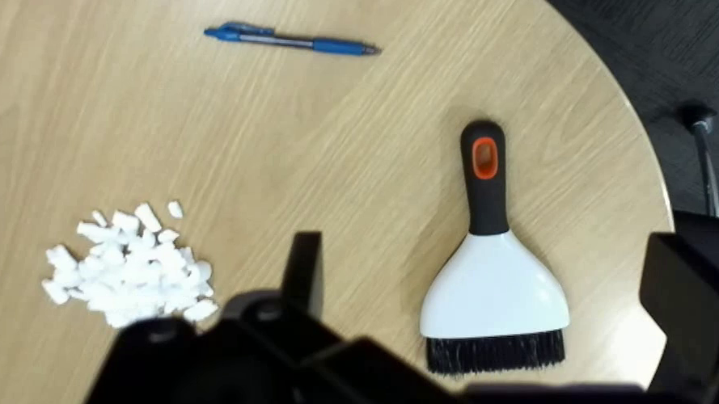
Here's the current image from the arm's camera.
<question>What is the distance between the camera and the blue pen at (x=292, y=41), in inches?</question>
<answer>18.4 inches</answer>
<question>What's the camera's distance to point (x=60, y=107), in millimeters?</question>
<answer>514 millimeters</answer>
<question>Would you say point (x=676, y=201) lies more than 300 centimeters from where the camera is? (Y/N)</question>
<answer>N</answer>
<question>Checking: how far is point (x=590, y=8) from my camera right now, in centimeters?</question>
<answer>108.2 centimeters</answer>
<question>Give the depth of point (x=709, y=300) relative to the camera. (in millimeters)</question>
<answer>128 millimeters</answer>
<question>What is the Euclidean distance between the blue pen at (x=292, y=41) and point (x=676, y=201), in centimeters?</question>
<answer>110.5 centimeters</answer>
